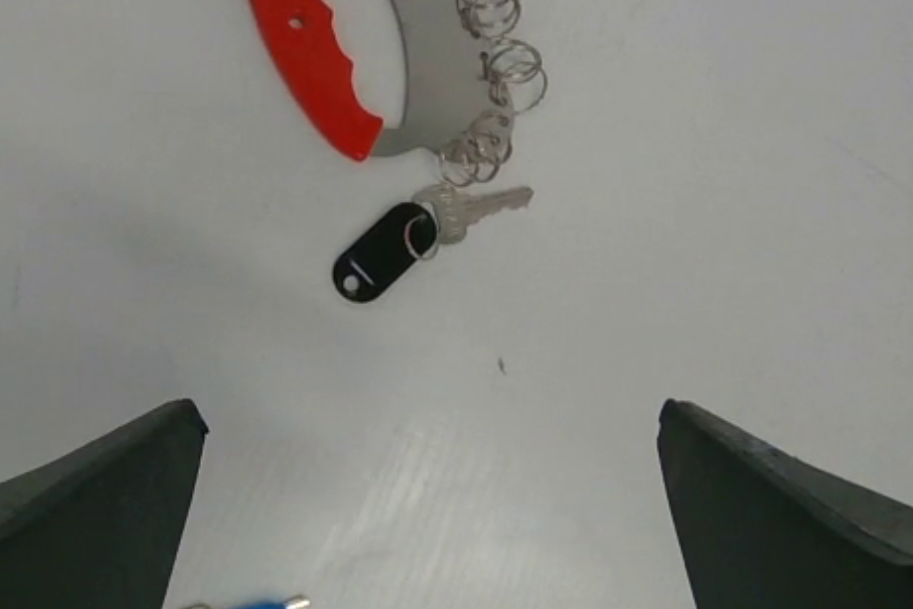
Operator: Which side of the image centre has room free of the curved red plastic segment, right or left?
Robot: right
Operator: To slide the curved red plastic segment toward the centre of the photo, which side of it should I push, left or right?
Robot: left
